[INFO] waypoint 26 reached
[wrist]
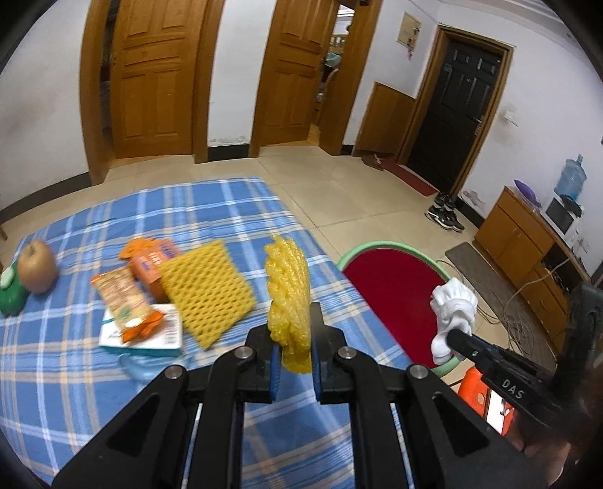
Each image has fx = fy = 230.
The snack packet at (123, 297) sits 164 millimeters from the camera.
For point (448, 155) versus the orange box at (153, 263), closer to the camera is the orange box at (153, 263).
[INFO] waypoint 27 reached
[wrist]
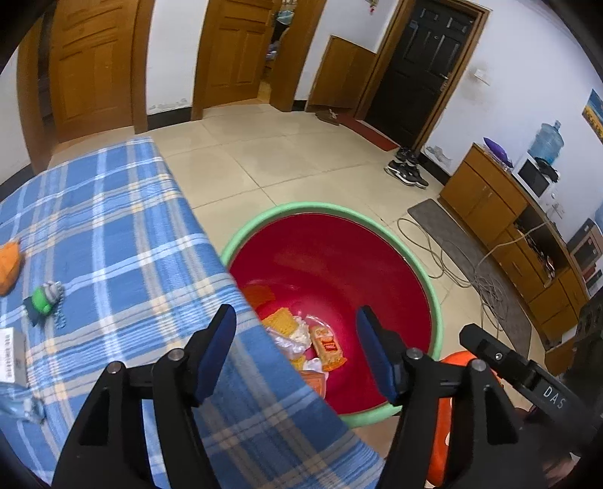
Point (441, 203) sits 1592 millimeters from the camera.
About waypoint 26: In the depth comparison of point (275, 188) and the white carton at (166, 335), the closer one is the white carton at (166, 335).
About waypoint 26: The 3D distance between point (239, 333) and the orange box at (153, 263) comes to 110 millimeters.
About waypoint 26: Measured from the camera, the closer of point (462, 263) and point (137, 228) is point (137, 228).
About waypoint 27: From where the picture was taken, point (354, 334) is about 395 millimeters away.
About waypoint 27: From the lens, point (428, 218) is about 1387 millimeters away.
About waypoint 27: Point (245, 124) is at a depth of 1562 millimeters.
